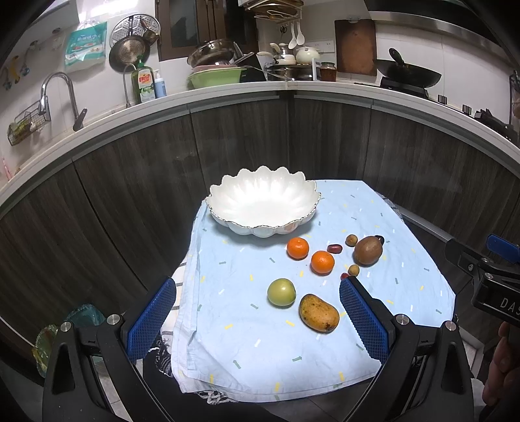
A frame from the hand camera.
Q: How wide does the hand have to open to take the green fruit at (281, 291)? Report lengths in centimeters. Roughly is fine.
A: It measures about 5 centimeters.
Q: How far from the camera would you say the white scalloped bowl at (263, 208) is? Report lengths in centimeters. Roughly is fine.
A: Around 55 centimeters.
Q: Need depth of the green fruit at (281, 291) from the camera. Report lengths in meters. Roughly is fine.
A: That's 0.30 meters.
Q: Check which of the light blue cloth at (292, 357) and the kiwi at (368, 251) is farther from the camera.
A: I think the kiwi.
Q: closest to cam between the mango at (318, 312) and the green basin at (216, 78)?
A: Closer: the mango
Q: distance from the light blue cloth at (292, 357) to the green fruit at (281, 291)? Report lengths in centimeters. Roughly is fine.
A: ~11 centimeters
